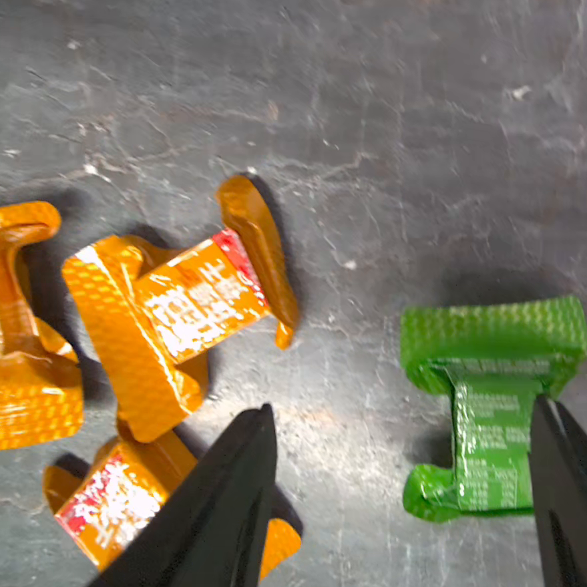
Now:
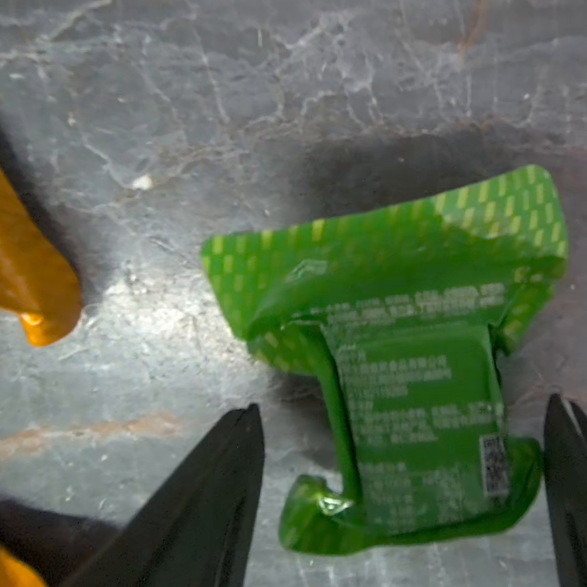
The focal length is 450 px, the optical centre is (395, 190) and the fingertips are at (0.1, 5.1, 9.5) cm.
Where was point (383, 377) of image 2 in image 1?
[480, 403]
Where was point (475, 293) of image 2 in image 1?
[532, 365]
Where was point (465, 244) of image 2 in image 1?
[537, 334]
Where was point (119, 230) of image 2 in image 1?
[330, 289]
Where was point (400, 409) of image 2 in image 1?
[487, 425]
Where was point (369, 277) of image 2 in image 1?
[474, 344]
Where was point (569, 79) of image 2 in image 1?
out of view
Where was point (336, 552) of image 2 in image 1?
[433, 515]
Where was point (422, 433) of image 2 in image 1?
[498, 442]
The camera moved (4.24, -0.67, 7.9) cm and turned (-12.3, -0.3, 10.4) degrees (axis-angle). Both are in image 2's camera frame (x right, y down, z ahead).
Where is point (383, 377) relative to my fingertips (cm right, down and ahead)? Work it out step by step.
Same point in image 1: (480, 403)
Lens distortion: small
Corrected for the turn = (480, 403) rotated by (12.3, 0.3, -10.4) degrees = (503, 278)
Parallax in x = 503 − 383 = 120 px
Pixels from centre = 503 − 395 = 108 px
Depth = (focal length × move right − pixels from centre × move ahead) / parallax = (450 × 4.24 − 108 × 7.9) / 120 = (1908 − 853.2) / 120 = 1054.8 / 120 = 8.8 cm
Right of the camera ≈ -0.2 cm
Down from the camera ≈ 3.4 cm
From the fingertips = (right, down, depth) − fingertips = (-0.2, 3.4, 8.8) − (0.1, 5.1, 9.5) = (-0.3, -1.7, -0.7) cm
Would the fingertips close on that exact spot? maybe
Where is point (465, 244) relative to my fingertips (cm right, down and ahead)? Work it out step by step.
Same point in image 1: (537, 334)
Lens distortion: small
Corrected for the turn = (537, 334) rotated by (12.3, 0.3, -10.4) degrees = (548, 207)
Parallax in x = 548 − 465 = 83 px
Pixels from centre = 548 − 395 = 153 px
Depth = (focal length × move right − pixels from centre × move ahead) / parallax = (450 × 4.24 − 153 × 7.9) / 83 = (1908 − 1208.7) / 83 = 699.3 / 83 = 8.4 cm
Right of the camera = (x − centre x) × depth / focal length = (465 − 395) × 8.4 / 450 = 1.3 cm
Down from the camera = (y − centre y) × depth / focal length = (244 − 190) × 8.4 / 450 = 1.0 cm
From the fingertips = (right, down, depth) − fingertips = (1.3, 1.0, 8.4) − (0.1, 5.1, 9.5) = (1.2, -4.1, -1.1) cm
Would the fingertips close on that exact spot? no
